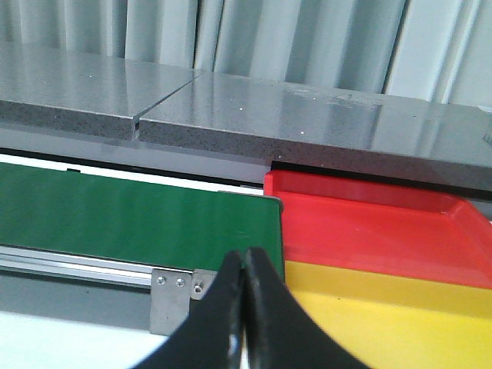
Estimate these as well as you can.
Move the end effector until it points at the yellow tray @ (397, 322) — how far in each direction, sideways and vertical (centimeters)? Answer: right: 14.7; down: 19.8
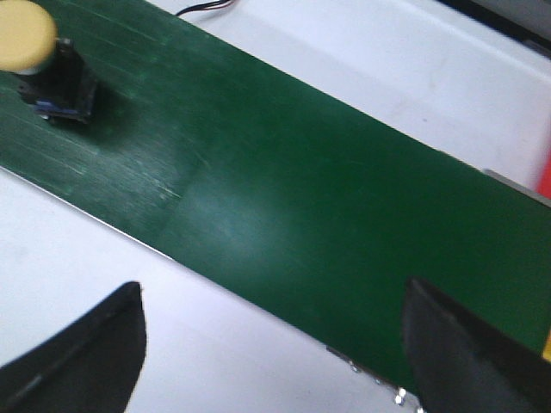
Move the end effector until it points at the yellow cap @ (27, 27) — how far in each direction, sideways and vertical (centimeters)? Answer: left: 12.3; up: 7.5
